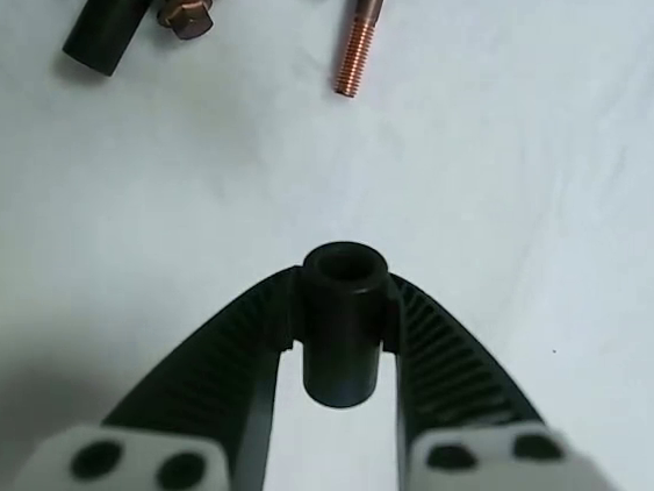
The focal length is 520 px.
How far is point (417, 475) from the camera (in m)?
0.075
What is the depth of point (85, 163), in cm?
19.8
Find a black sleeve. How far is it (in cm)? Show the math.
Position in the image: (344, 341)
Opposite edges: (348, 242), (348, 407)
Apparent size = 407 - 242 = 165 px
Actual size ≈ 4.3 cm
Depth = focal length · actual size / apparent size = 520 · 4.3 / 165 = 13.6 cm
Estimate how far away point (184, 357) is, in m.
0.102
